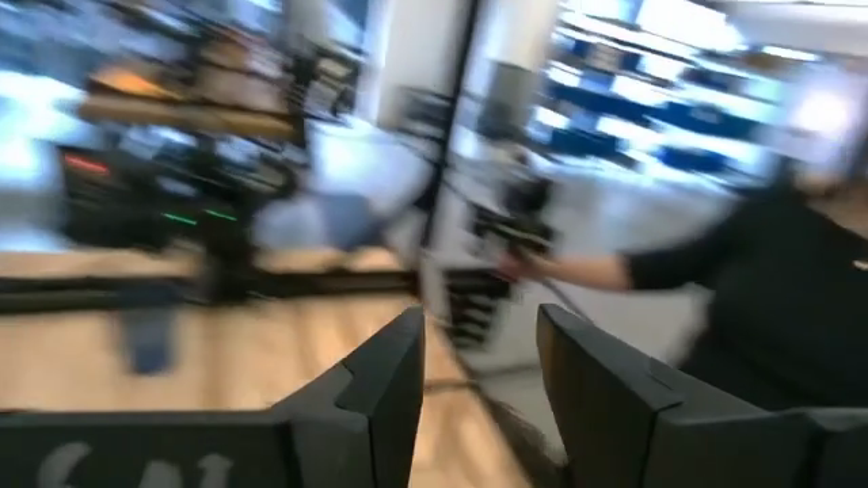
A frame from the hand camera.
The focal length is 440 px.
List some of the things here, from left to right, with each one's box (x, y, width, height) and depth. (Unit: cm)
blue cup: [121, 309, 54, 66]; 61.1 cm
blue storage bin: [547, 84, 108, 41]; 431.0 cm
blue storage bin: [548, 129, 72, 30]; 443.9 cm
blue storage bin: [621, 52, 21, 21]; 416.5 cm
blue storage bin: [650, 102, 111, 39]; 423.8 cm
blue storage bin: [658, 146, 70, 28]; 440.5 cm

